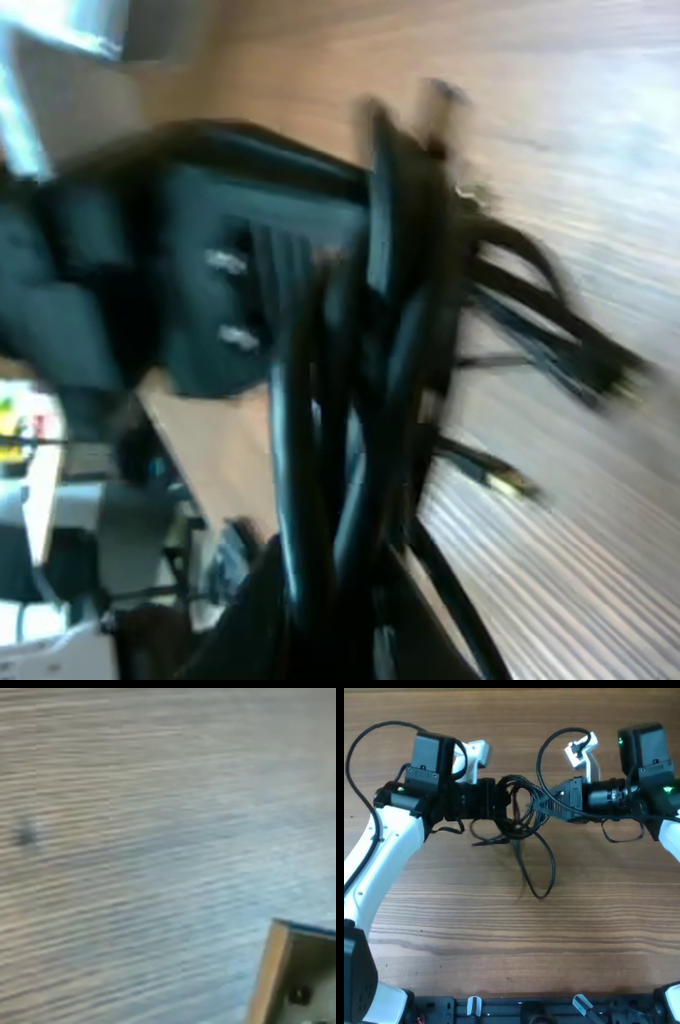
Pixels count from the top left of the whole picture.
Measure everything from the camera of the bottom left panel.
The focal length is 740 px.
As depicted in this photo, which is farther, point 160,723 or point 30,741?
point 160,723

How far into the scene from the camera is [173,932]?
28.4cm

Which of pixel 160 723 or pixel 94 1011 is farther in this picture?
pixel 160 723

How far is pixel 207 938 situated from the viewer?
0.292 m

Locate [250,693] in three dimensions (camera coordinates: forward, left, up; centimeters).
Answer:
(32.1, -3.6, 6.9)

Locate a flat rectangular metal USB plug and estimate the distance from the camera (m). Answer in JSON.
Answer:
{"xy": [319, 995], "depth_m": 0.074}

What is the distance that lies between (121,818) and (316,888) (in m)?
0.098

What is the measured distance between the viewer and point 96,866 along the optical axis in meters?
0.273

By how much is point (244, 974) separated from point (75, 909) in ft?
0.251

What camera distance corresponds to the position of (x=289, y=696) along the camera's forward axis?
0.332 meters

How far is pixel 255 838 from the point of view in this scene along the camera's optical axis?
0.311 meters

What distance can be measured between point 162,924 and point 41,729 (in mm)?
83

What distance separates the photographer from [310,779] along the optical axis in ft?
1.087

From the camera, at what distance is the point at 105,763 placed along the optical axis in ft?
0.921

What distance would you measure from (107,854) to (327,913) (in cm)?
10.9

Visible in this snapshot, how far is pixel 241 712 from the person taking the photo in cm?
31.7

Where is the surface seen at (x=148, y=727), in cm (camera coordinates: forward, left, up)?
(29.3, 0.6, 4.9)
